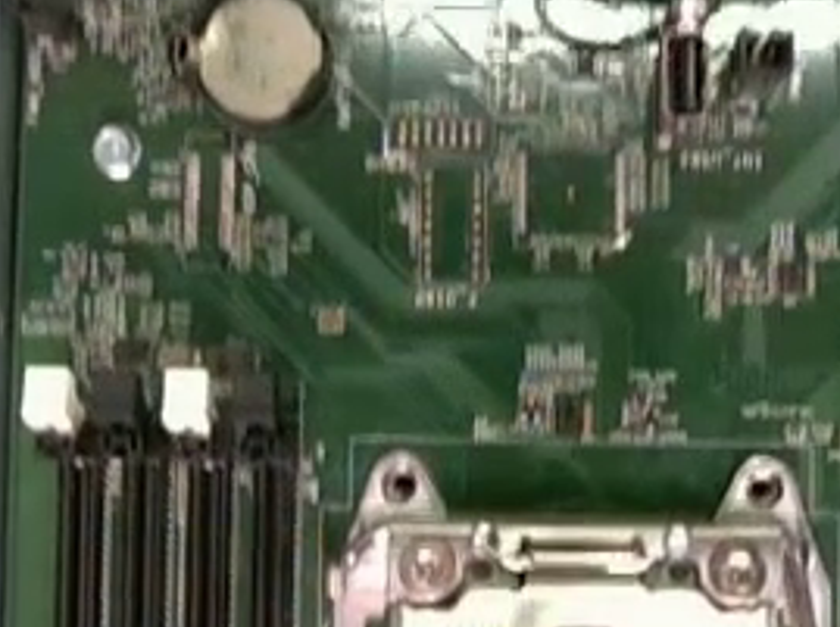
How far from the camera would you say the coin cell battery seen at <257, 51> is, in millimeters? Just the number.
191

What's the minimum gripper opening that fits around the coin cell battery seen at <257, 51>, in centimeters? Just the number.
2.0

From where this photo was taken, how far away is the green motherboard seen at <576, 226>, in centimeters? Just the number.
19.4

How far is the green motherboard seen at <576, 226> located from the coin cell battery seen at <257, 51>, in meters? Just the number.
0.056

